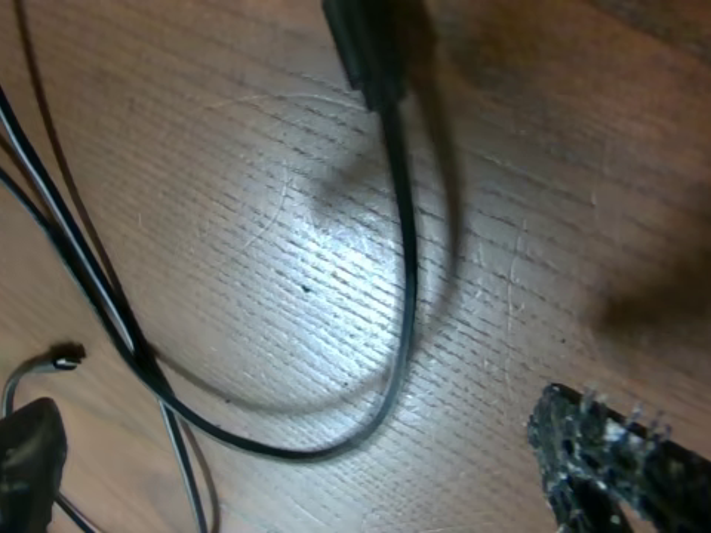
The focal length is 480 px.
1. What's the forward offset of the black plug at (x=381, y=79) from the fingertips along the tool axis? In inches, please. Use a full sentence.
In the gripper's forward direction, the gap from the tips to the black plug at (x=381, y=79) measures 1.4in.
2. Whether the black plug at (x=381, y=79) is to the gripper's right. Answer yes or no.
yes
